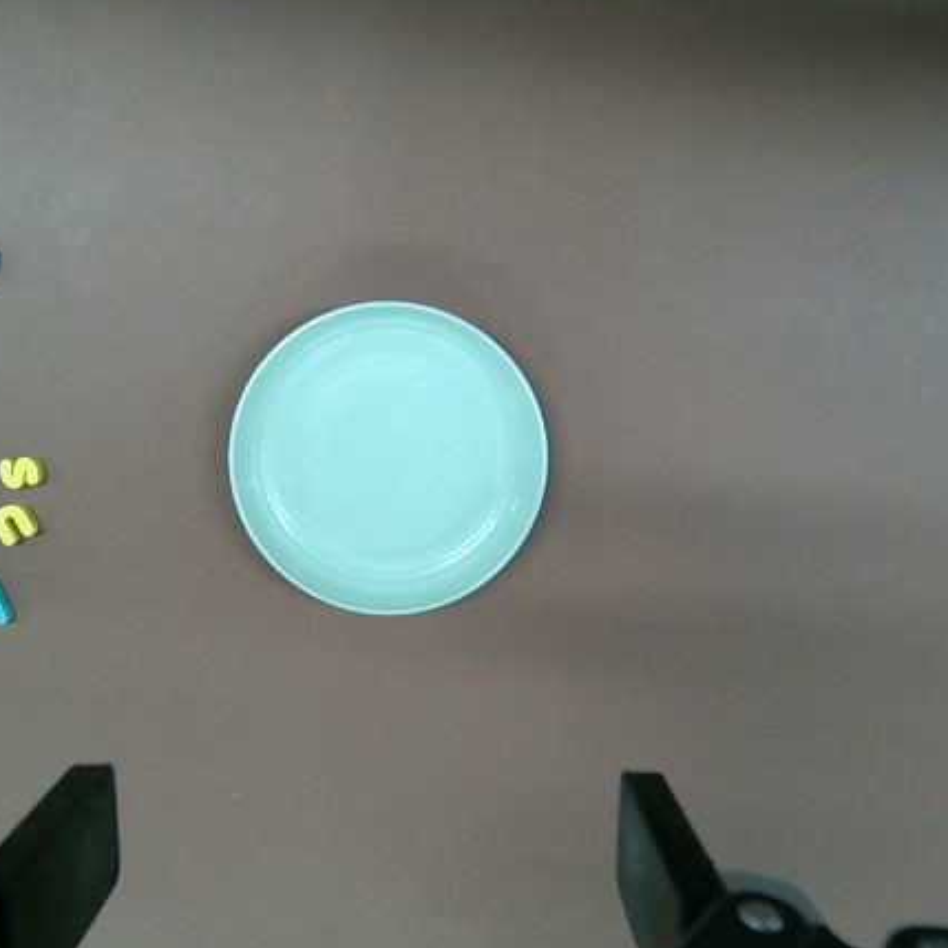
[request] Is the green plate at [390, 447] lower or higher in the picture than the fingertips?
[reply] higher
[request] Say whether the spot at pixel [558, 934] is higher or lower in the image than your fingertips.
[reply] lower
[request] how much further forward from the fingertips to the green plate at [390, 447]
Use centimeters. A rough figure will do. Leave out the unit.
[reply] 40
